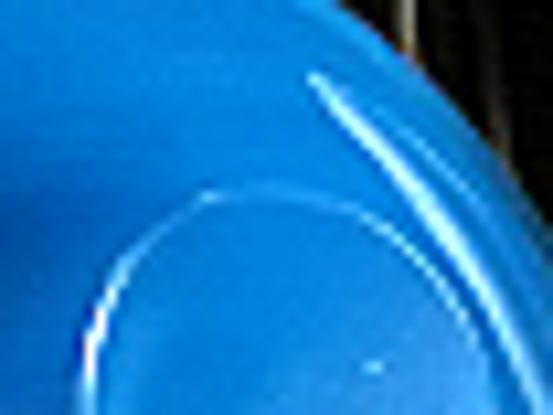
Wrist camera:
The spot at pixel (x=324, y=47) and the spot at pixel (x=186, y=69) differ in depth, and the closer of them is the spot at pixel (x=324, y=47).
As for the spot at pixel (x=5, y=186) and the spot at pixel (x=281, y=5), the farther away is the spot at pixel (x=5, y=186).
The distance from the camera to the spot at pixel (x=143, y=388) is 8.0 inches.
The z-distance from the camera to the spot at pixel (x=69, y=345) is 8.1 inches.
